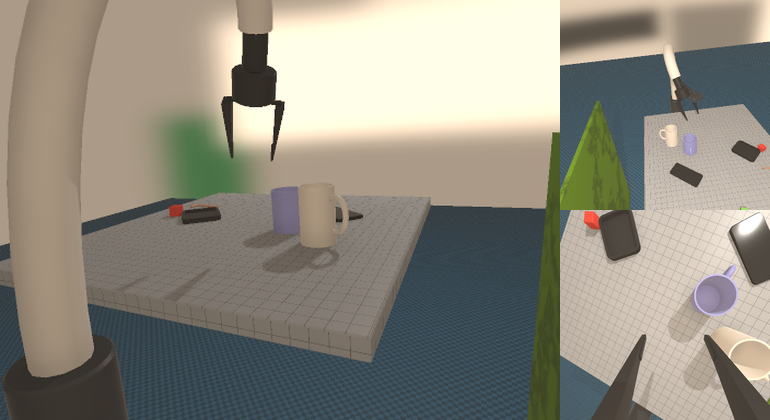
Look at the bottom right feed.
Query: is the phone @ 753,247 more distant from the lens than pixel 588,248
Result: No
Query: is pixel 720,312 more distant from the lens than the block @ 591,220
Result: No
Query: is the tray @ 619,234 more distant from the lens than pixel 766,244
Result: Yes
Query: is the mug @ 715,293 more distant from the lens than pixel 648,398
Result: No
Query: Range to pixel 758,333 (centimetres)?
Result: 26.0
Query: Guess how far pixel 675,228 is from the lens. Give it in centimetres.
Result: 27.4
